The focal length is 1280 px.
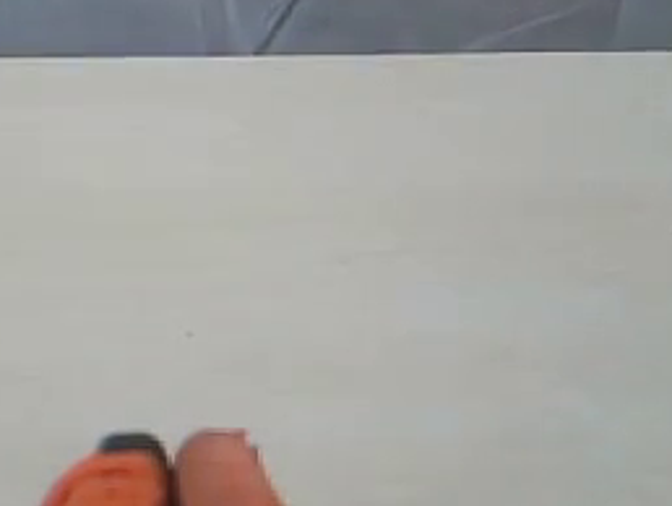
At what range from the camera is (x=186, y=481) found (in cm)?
10.5

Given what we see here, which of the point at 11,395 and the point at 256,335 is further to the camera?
the point at 256,335

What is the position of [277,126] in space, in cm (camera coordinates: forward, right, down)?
(62.7, -2.8, -6.2)

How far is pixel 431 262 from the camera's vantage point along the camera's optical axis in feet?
1.740

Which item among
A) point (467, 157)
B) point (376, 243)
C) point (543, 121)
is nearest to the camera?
point (376, 243)

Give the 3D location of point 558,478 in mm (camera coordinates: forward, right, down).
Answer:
(426, 69, 71)

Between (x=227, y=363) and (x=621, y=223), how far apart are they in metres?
0.202

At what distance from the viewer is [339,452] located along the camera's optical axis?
425 millimetres

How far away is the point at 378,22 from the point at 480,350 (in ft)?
1.304

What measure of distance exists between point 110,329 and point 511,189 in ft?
0.685

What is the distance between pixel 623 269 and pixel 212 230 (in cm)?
16.6

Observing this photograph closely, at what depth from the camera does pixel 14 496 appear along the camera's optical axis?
392 mm

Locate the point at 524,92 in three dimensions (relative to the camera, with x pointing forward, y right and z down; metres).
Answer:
(0.684, 0.097, -0.084)

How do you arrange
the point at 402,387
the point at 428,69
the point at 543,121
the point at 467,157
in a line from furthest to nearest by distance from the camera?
the point at 428,69 > the point at 543,121 > the point at 467,157 > the point at 402,387

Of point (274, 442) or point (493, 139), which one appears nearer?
point (274, 442)

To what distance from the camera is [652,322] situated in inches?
19.96

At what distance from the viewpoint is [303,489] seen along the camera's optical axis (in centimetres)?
40.9

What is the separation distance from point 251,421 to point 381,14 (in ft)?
1.485

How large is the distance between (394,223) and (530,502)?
171 mm

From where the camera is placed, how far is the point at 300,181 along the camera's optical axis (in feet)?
1.909

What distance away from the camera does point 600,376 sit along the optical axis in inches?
18.69

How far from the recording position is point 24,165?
0.574 m

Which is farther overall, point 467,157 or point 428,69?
point 428,69
